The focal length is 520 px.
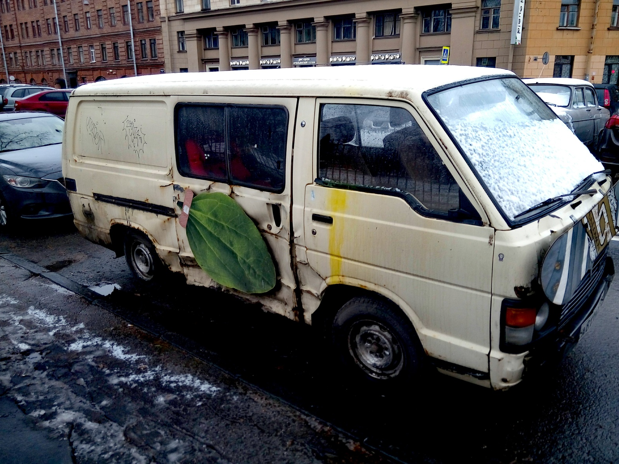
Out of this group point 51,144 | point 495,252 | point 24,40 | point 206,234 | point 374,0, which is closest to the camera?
point 495,252

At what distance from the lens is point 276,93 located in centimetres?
361

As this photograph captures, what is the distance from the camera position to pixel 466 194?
111 inches

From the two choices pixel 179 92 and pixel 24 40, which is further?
pixel 24 40

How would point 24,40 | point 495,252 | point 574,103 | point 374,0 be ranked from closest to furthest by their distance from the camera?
point 495,252
point 574,103
point 374,0
point 24,40

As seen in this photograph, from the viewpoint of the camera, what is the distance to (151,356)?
4.17m

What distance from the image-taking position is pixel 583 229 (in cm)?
308

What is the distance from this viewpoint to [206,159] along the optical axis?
165 inches

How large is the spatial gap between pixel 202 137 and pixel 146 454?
2.34 m

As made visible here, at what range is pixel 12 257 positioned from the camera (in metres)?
6.68

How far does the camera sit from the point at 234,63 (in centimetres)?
3907

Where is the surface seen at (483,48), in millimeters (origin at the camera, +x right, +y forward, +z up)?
(9293, 27786, 9786)

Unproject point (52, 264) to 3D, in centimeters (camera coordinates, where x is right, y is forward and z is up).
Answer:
(-318, 644, -40)

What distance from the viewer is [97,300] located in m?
5.31

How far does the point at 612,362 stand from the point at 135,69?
4706 centimetres

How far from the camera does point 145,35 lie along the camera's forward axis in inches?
1791

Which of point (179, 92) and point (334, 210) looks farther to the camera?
point (179, 92)

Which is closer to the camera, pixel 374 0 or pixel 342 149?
pixel 342 149

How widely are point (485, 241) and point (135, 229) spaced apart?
11.7ft

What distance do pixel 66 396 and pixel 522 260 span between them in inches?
123

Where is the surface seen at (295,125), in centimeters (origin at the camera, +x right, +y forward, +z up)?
(-9, 353, 72)

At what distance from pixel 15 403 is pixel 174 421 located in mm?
1179

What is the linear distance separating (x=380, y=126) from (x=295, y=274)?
1249 mm
